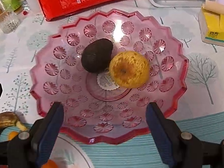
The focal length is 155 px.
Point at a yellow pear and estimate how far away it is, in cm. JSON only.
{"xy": [129, 68], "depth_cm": 25.1}
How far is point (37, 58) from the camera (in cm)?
28.2
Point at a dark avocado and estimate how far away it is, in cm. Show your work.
Pixel: (97, 54)
Edges: (93, 73), (99, 39)
Apparent size = √((99 - 93)² + (73 - 39)²) = 35 px
Real size ≈ 6.7 cm
Depth = focal length · real size / apparent size = 155 · 6.7 / 35 = 29.7 cm
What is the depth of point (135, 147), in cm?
22.7
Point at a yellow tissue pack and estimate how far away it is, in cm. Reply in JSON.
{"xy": [223, 30], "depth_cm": 27.9}
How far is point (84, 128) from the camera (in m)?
0.206
